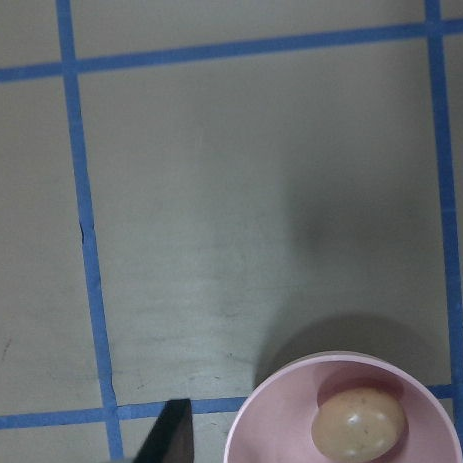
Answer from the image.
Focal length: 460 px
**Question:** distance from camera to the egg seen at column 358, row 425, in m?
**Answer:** 0.283m

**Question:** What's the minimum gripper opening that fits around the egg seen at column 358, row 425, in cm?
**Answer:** 5.9cm

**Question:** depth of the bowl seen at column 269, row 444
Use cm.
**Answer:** 30.6cm

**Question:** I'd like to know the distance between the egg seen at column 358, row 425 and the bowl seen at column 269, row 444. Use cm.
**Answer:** 6.4cm

